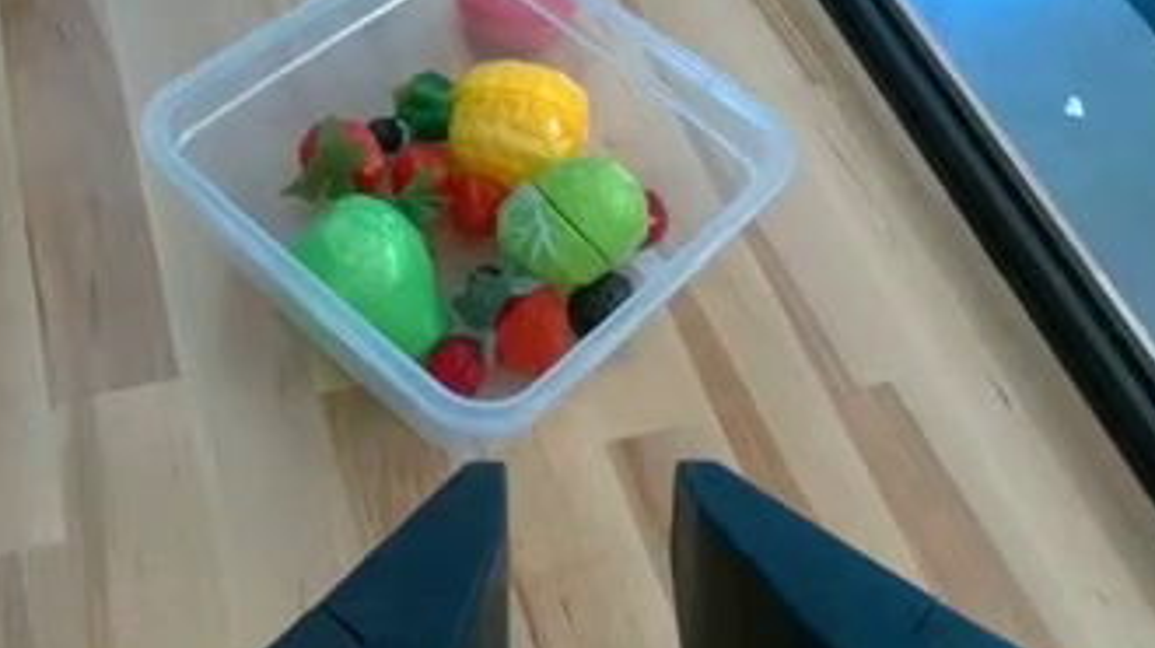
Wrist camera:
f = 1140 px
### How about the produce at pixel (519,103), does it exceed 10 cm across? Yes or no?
No

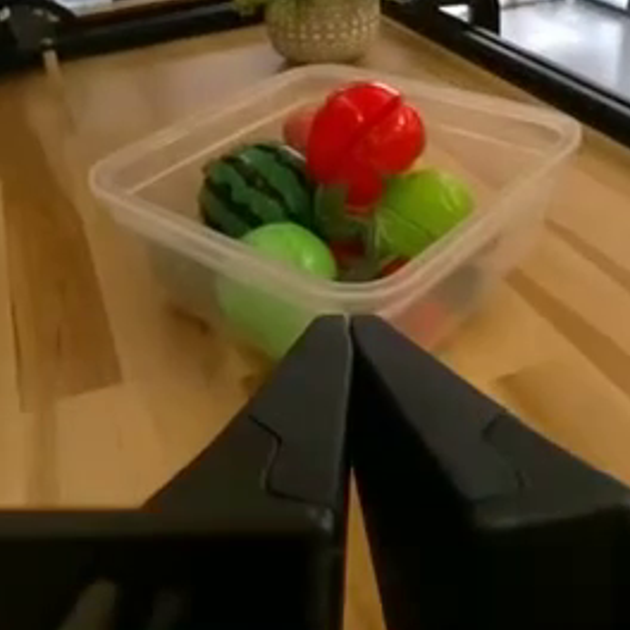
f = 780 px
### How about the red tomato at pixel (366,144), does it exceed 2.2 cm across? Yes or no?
Yes

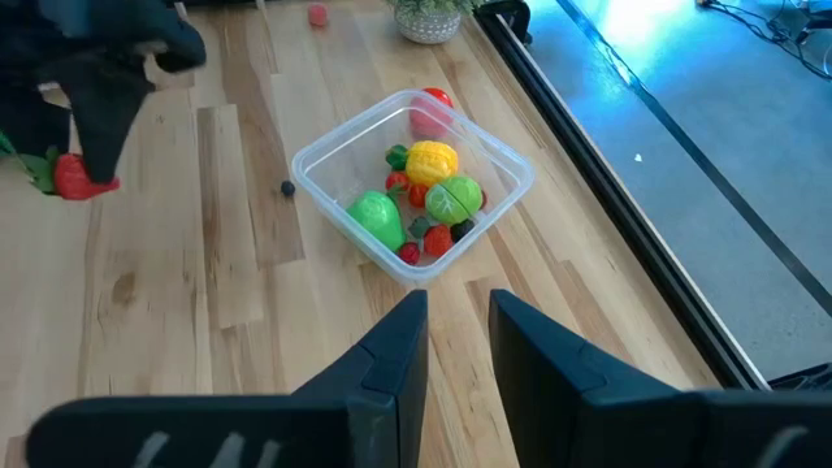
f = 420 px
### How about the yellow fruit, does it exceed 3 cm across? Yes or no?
Yes

